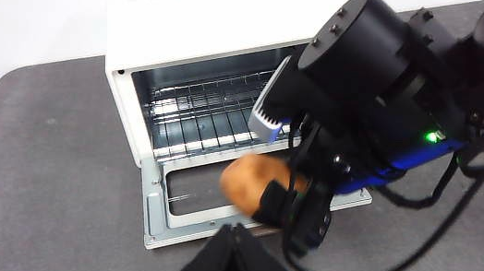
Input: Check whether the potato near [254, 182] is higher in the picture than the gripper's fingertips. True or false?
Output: True.
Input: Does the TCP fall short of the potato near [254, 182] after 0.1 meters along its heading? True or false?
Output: True.
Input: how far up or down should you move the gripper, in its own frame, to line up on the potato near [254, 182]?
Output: Down by 0.082 meters.
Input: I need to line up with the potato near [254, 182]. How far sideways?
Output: Right by 0.018 meters.
